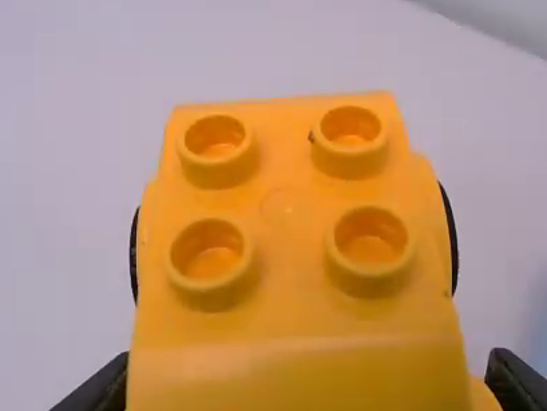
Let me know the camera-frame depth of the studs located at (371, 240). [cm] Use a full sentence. The distance between the lens and the studs located at (371, 240) is 7.2 cm.
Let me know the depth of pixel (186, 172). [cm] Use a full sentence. The distance between the lens and pixel (186, 172) is 8.1 cm.
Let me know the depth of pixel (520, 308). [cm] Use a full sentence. The distance between the lens and pixel (520, 308) is 22.3 cm.
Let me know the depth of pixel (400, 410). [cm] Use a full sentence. The distance between the lens and pixel (400, 410) is 6.3 cm.
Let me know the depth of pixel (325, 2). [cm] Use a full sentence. The distance between the lens and pixel (325, 2) is 34.8 cm.
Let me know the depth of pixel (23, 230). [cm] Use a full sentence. The distance between the lens and pixel (23, 230) is 22.8 cm.
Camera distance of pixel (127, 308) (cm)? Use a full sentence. Seen from the camera, pixel (127, 308) lies at a depth of 21.1 cm.
